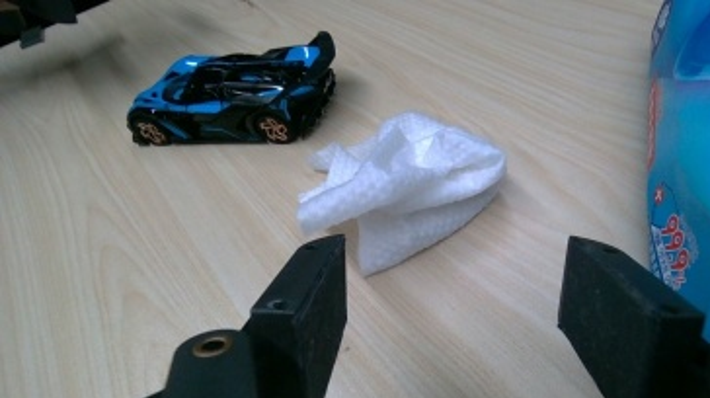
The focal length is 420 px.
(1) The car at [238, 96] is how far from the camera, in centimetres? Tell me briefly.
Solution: The depth of the car at [238, 96] is 24.3 cm.
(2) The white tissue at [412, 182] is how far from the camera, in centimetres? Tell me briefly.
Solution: The depth of the white tissue at [412, 182] is 16.2 cm.
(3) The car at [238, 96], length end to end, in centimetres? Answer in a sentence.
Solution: The real-world length of the car at [238, 96] comes to approximately 13.0 cm.
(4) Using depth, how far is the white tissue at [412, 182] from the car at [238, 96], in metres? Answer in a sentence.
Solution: A straight line from the white tissue at [412, 182] to the car at [238, 96] would be 0.142 m long.
